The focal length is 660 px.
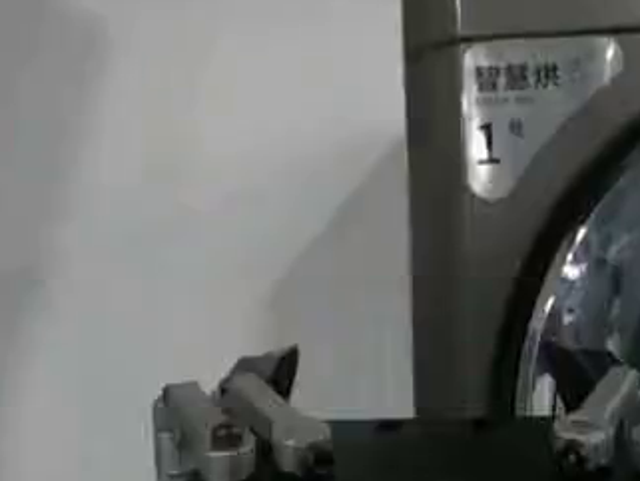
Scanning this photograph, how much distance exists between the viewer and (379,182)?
40.50 inches

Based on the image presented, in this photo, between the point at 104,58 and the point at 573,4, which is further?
the point at 104,58

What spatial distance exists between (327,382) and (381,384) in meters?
0.081

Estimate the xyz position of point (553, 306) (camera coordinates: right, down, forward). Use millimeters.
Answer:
(172, 49, 470)

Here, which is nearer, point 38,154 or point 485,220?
point 485,220

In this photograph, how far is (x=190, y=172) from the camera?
107.9cm

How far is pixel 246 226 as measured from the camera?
1.057m

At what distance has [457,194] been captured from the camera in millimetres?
504

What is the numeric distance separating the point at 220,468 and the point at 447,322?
39.0 centimetres

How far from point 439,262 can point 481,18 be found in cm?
19.4

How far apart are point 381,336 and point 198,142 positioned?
0.425 m

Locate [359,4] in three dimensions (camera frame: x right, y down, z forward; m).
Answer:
(0.067, -0.386, 1.061)

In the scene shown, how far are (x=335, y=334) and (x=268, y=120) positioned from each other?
35.5 centimetres

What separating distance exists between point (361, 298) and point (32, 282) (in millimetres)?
524

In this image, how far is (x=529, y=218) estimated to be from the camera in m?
0.487

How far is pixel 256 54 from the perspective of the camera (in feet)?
3.542

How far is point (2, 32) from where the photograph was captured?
1.150 metres

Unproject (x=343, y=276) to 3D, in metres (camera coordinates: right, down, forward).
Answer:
(0.040, 0.055, 1.023)

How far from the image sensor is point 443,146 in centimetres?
51.0

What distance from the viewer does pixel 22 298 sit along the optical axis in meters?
1.104

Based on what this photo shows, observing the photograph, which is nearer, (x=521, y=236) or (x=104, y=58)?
(x=521, y=236)
